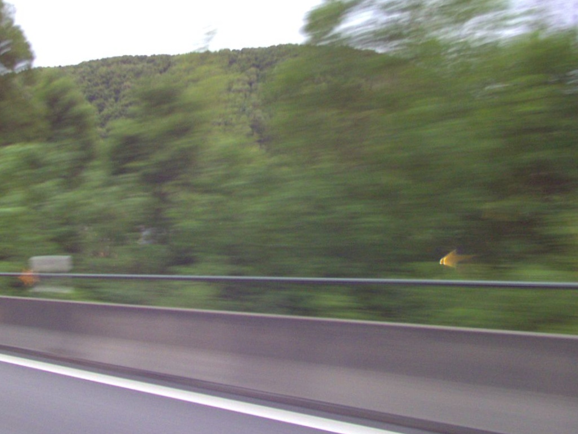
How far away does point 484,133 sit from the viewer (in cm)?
1804

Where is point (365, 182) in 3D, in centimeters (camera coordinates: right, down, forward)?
(215, -97, 1736)

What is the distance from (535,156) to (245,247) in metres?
10.6

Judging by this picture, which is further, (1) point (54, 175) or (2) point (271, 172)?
(2) point (271, 172)

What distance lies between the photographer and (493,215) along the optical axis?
19.8 m

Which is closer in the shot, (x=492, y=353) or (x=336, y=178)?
(x=492, y=353)

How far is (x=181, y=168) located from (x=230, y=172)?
2849 mm

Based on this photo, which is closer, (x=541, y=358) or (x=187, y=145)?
(x=541, y=358)

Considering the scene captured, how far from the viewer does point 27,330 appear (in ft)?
26.7

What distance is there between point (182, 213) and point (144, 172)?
13.2ft

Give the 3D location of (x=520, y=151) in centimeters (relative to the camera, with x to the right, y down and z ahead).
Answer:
(789, -218, 2181)

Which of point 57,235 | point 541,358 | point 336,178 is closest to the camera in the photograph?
point 541,358

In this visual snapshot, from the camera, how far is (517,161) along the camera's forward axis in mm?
22096

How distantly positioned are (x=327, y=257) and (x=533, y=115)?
10703 mm

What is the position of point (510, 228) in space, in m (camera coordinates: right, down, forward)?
(8.98, 0.54, 25.68)

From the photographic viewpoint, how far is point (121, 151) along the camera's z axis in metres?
21.1

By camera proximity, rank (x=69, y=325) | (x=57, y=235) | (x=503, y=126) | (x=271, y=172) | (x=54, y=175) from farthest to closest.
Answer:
(x=503, y=126) → (x=271, y=172) → (x=57, y=235) → (x=54, y=175) → (x=69, y=325)

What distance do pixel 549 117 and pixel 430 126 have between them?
6795 millimetres

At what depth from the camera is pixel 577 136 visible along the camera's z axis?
1143 inches

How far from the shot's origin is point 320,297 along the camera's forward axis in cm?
1693

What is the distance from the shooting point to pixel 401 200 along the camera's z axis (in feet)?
71.9

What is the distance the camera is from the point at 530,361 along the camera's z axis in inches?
186

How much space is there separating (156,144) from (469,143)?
1065 cm
